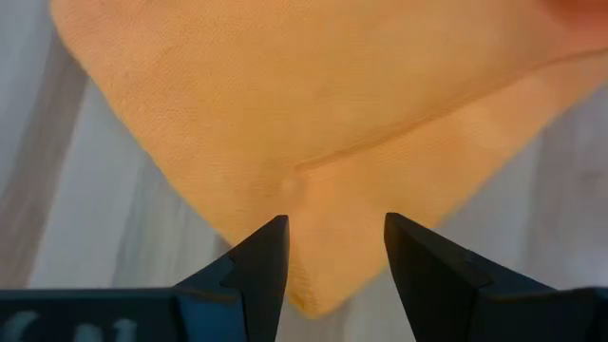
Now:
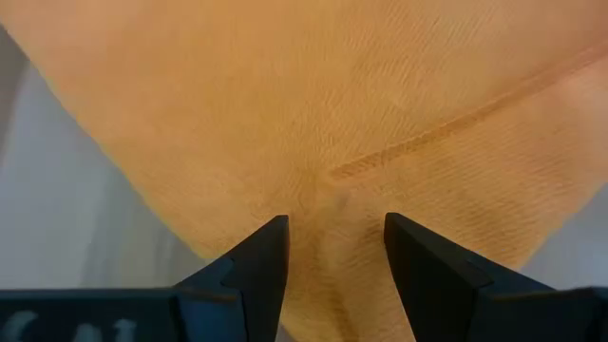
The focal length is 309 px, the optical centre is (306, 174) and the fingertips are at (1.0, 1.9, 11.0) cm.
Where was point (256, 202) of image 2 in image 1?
[242, 189]
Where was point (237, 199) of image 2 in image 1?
[229, 186]
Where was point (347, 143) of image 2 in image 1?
[307, 147]
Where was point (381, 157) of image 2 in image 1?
[330, 158]
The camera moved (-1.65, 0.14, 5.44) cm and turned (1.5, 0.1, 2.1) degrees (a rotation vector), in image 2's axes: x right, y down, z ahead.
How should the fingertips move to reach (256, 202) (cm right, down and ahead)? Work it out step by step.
In image 1: (242, 189)
Lens distortion: small
Without the rotation = (242, 189) rotated by (-1.5, -0.1, -2.1) degrees = (242, 199)
Shift in x = 242 - 256 = -14 px
Pixels from centre = 242 - 306 = -64 px
Depth = (focal length · move right - pixels from centre · move ahead) / shift = (309 · (-1.65) - (-64) · 5.44) / (-14) = (-509.85 - (-348.16)) / (-14) = -161.69 / (-14) = 11.5 cm
Right of the camera = (x - centre x) · depth / focal length = (256 - 306) · 11.5 / 309 = -1.9 cm
Down from the camera = (y - centre y) · depth / focal length = (202 - 174) · 11.5 / 309 = 1.0 cm
From the fingertips = (right, down, depth) - fingertips = (-1.9, 1.0, 11.5) - (1.0, 1.9, 11.0) = (-2.9, -0.9, 0.5) cm
Between the fingers? maybe
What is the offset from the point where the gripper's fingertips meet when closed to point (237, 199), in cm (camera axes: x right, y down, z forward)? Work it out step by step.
In image 1: (229, 186)
Lens distortion: small
Without the rotation = (229, 186) rotated by (-1.5, -0.1, -2.1) degrees = (229, 197)
Shift in x = 229 - 237 = -8 px, too small to triangulate
Depth ≈ 11.9 cm
Right of the camera = (x - centre x) · depth / focal length = (237 - 306) · 11.9 / 309 = -2.7 cm
Down from the camera = (y - centre y) · depth / focal length = (199 - 174) · 11.9 / 309 = 1.0 cm
From the fingertips = (right, down, depth) - fingertips = (-2.7, 1.0, 11.9) - (1.0, 1.9, 11.0) = (-3.7, -0.9, 0.9) cm
Between the fingers? maybe
